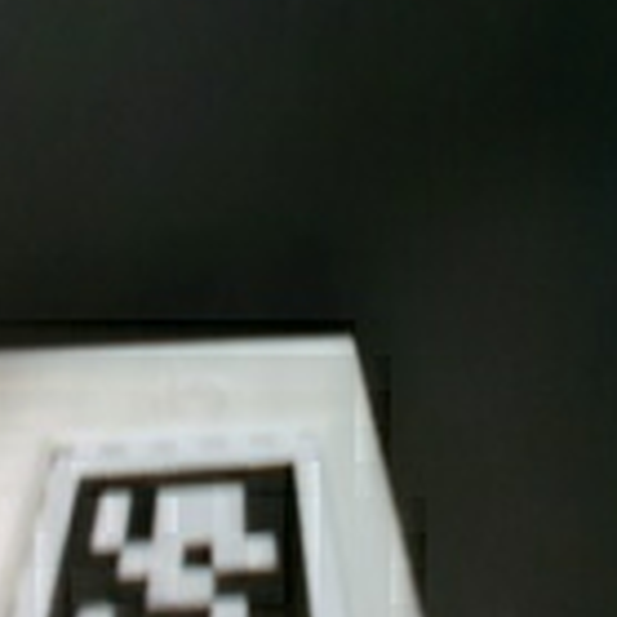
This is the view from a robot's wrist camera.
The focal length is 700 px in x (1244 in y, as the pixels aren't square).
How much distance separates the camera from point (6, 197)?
8.8 cm
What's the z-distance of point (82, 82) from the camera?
8.6 cm
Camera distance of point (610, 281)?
10.1 cm
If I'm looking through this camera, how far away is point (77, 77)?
8.6 cm
